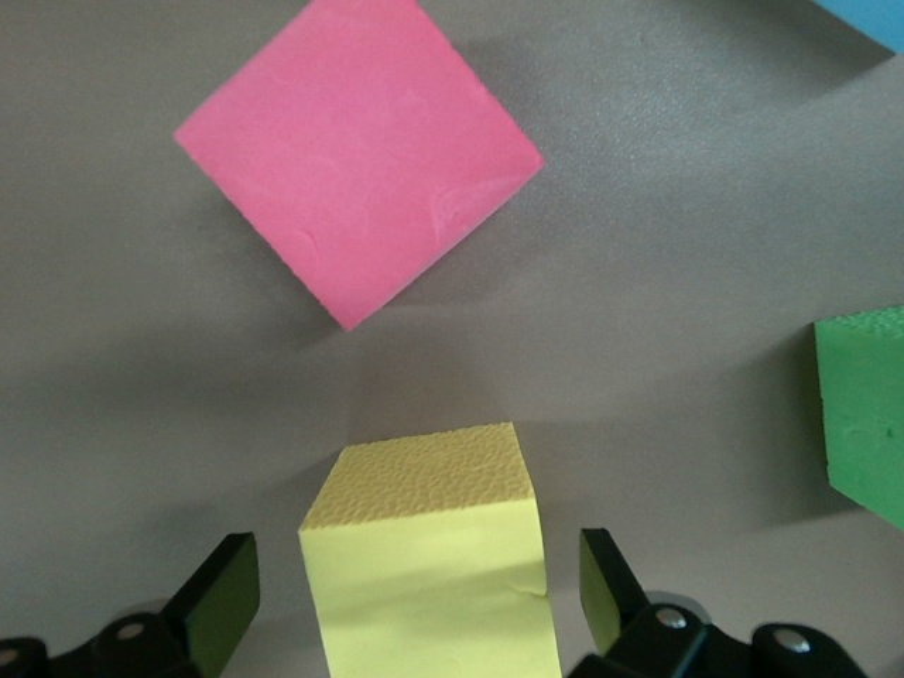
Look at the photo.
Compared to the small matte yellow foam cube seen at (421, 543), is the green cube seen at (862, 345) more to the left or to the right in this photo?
right
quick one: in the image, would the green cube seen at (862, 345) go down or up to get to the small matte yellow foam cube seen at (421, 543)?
down
